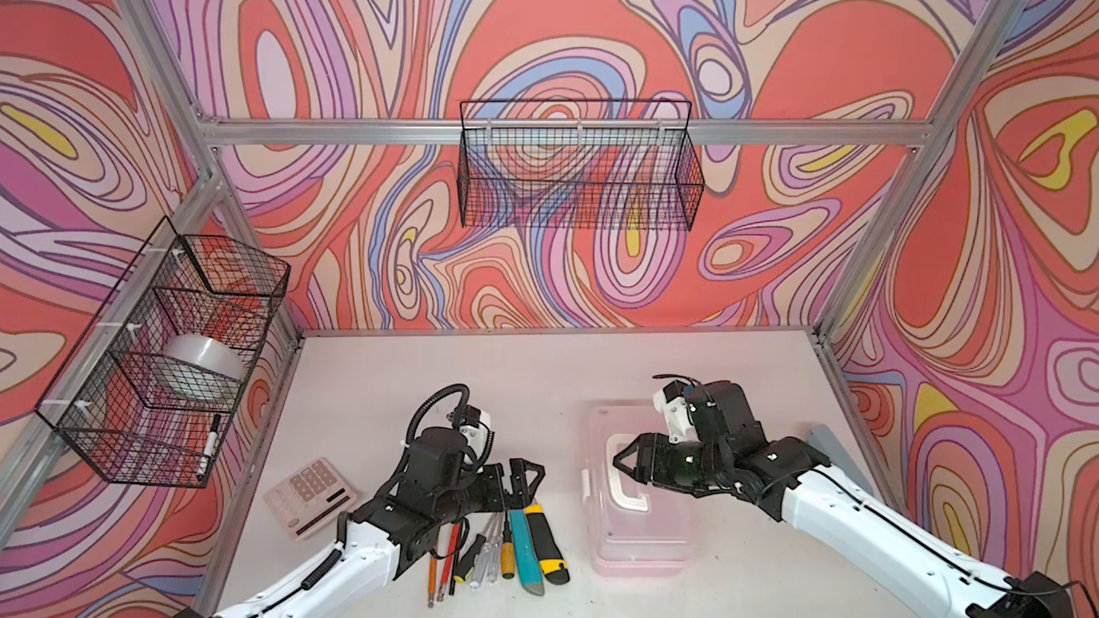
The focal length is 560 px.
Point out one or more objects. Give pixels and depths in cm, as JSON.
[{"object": "pink calculator", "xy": [311, 496], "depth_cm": 95.2}, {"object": "grey tape roll", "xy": [199, 352], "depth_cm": 75.5}]
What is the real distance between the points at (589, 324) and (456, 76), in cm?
57.7
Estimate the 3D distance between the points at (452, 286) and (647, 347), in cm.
45.1
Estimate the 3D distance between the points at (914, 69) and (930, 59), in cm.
2.2
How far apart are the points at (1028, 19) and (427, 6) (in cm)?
84.4
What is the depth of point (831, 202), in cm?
105.5
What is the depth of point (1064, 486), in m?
0.703
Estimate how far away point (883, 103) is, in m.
0.921
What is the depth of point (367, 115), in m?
0.921
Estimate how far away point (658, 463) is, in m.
0.723
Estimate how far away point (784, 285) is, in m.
1.202
